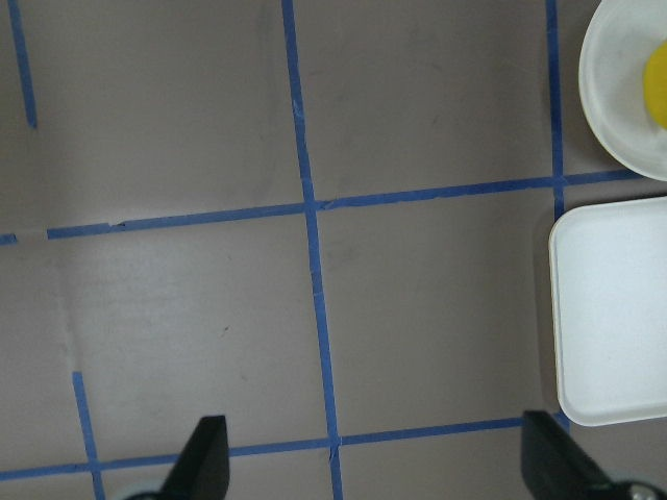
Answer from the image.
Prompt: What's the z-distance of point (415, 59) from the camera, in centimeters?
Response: 44.4 centimeters

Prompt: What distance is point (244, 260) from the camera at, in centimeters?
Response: 47.0 centimeters

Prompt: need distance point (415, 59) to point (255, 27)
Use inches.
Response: 5.8 inches

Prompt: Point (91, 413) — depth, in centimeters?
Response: 49.0 centimeters

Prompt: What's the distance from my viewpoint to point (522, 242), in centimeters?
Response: 47.3 centimeters

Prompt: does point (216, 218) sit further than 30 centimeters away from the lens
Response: yes

